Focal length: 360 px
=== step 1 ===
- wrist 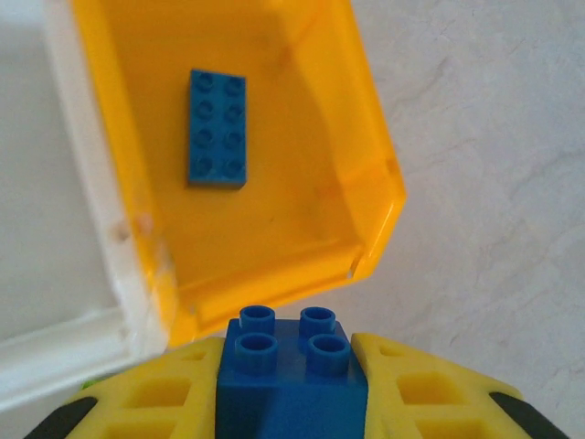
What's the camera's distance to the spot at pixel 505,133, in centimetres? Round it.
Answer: 31 cm.
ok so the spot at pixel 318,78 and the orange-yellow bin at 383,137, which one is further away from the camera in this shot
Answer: The spot at pixel 318,78.
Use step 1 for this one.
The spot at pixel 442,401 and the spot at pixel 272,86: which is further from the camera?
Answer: The spot at pixel 272,86.
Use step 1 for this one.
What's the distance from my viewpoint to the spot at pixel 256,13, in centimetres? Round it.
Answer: 21 cm.
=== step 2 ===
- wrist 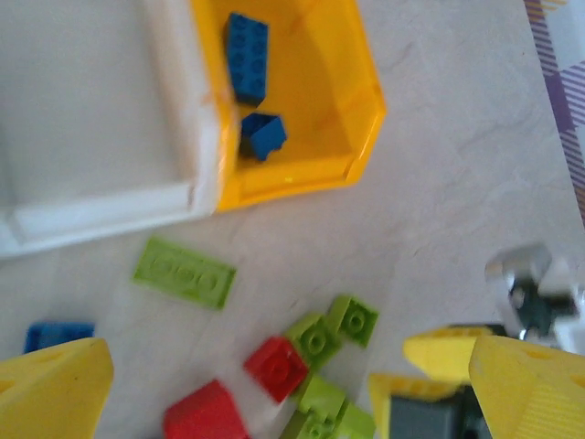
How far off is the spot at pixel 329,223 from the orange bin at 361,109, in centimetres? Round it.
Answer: 10 cm.
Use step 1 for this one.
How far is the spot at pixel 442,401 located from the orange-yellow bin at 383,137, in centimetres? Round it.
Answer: 13 cm.
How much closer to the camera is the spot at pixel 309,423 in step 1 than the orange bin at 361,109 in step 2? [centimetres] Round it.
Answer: 18 cm.
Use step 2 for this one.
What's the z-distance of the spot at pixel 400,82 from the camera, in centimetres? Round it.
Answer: 37 cm.
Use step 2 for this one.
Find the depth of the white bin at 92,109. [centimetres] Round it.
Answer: 24 cm.
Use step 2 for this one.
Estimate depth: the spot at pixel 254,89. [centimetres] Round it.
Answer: 27 cm.
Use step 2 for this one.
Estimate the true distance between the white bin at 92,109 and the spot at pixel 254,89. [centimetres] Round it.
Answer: 11 cm.
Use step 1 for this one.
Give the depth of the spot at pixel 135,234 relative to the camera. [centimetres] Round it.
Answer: 13 cm.
